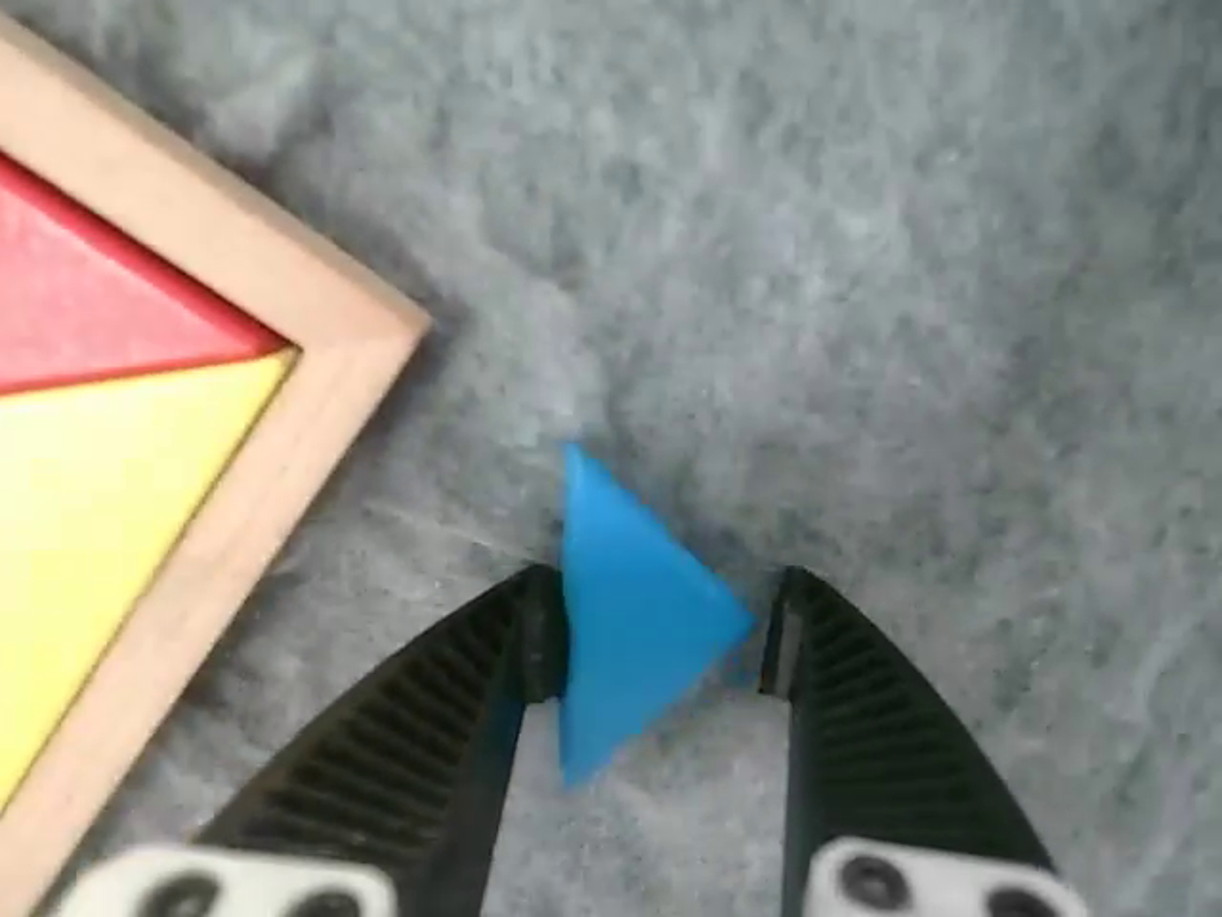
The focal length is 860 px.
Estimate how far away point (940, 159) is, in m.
0.10
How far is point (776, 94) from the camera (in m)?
0.10
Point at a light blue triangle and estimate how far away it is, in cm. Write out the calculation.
Position in the image: (640, 583)
Edges: (567, 614), (750, 616)
Apparent size = √((750 − 567)² + (616 − 614)²) = 183 px
Physical size ≈ 2.4 cm
Depth = focal length × physical size / apparent size = 860 × 2.4 / 183 = 11.3 cm
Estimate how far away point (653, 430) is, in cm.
11.1
